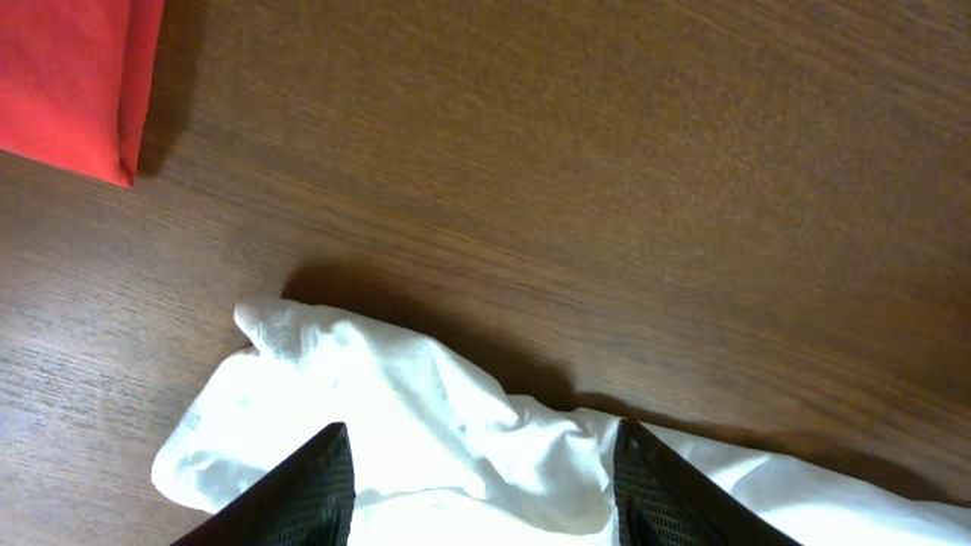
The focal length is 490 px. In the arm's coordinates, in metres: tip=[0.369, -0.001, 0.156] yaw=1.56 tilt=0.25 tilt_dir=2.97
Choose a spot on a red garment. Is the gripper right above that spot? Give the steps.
Red garment: at (69, 76)
Spot straight below the gripper: (473, 273)
Error right in the image ≈ -0.165 m
Error up in the image ≈ 0.088 m
Image right, in the arm's axes = (cos(yaw), sin(yaw)) = (cos(1.56), sin(1.56)) = (0.011, 1.000)
Image up, in the arm's axes = (-sin(yaw), cos(yaw)) = (-1.000, 0.011)
Move = error right × image right + error up × image up = -0.165 × (0.011, 1.000) + 0.088 × (-1.000, 0.011) = (-0.090, -0.164) m
New position = tip + move = (0.369, -0.001) + (-0.090, -0.164) = (0.279, -0.165) m
Length of the move = √((-0.090)² + (-0.164)²) = 0.187 m
Lined up (within 0.02 m)? 0.187 ≥ 0.02, so no
